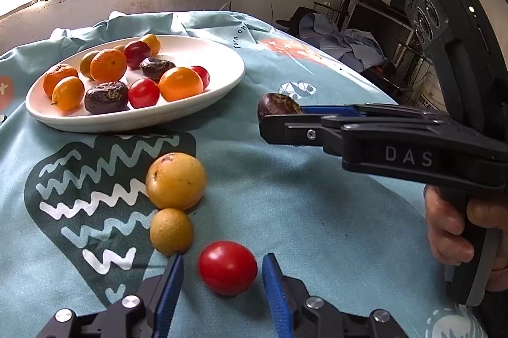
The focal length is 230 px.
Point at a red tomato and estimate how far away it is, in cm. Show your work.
Position in the image: (226, 265)
Endpoints: (206, 246), (248, 288)
Size in the image = sqrt((248 - 206)**2 + (288 - 246)**2) = 59 px
True size ~ 3.1 cm
Depth = focal length * true size / size in the image = 230 * 3.1 / 59 = 12.1 cm
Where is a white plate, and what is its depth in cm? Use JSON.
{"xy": [224, 64], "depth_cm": 25.1}
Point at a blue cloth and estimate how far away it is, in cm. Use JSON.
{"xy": [338, 239], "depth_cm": 14.9}
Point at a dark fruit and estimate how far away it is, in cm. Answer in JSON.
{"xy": [105, 97], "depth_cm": 16.8}
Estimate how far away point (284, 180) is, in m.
0.171
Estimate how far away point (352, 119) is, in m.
0.090
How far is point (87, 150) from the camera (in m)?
0.154
